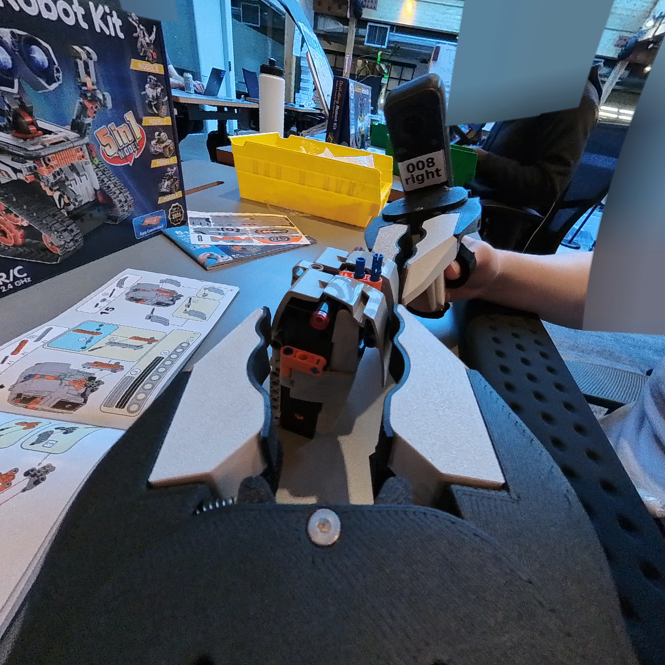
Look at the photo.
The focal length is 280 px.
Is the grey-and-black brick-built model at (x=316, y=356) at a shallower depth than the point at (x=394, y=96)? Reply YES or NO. YES
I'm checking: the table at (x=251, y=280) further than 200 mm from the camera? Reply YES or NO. YES
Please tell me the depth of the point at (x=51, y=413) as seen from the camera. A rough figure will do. 174 mm.
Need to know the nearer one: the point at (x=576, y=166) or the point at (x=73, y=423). The point at (x=73, y=423) is closer to the camera.
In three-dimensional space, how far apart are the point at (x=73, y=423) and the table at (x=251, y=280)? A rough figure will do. Around 212 mm.
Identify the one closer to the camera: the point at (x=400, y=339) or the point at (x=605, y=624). The point at (x=605, y=624) is the nearer one.
